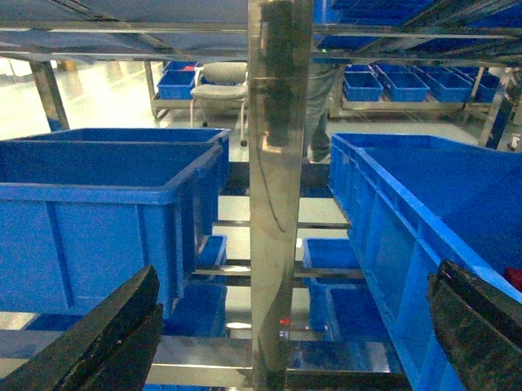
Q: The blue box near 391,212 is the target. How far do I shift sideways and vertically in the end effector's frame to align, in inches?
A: Move 5.6 inches right and 5.7 inches down.
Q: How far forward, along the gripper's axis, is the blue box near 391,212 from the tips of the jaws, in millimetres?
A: 266 millimetres in the pointing direction.
